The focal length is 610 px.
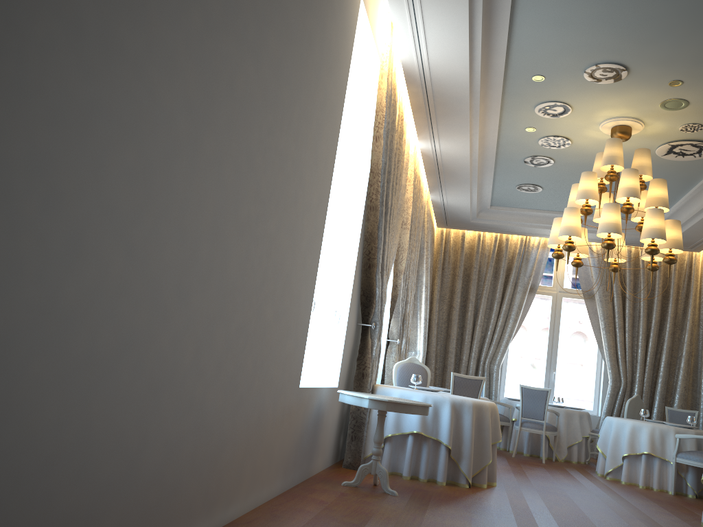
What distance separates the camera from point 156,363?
8.16ft

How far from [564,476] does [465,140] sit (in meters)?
4.54

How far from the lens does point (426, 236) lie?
10767 millimetres

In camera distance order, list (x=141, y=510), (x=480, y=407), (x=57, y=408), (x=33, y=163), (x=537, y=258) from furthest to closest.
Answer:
(x=537, y=258) → (x=480, y=407) → (x=141, y=510) → (x=57, y=408) → (x=33, y=163)

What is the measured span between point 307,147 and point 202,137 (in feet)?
5.08

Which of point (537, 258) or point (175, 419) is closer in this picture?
point (175, 419)

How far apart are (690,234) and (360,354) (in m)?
7.15

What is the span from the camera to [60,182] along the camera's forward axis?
1.83 m

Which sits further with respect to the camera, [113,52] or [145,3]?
[145,3]

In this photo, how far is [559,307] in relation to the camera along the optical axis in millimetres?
12194

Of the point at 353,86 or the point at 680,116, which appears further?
the point at 680,116

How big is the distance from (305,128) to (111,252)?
2189 mm

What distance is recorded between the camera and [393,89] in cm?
655

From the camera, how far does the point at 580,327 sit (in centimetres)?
1816

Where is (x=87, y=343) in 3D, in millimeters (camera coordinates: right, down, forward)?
(-881, 267, 2033)

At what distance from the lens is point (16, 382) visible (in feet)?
5.70

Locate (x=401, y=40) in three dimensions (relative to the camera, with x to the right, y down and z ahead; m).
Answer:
(0.48, -2.11, 5.76)

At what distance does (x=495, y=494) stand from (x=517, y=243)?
23.9 feet

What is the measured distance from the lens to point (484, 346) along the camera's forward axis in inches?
466

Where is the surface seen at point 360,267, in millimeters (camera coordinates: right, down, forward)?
(97, 40, 6370)

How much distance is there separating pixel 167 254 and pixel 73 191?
639 millimetres

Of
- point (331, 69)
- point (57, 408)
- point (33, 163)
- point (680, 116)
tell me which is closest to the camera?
point (33, 163)

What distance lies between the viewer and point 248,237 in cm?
330
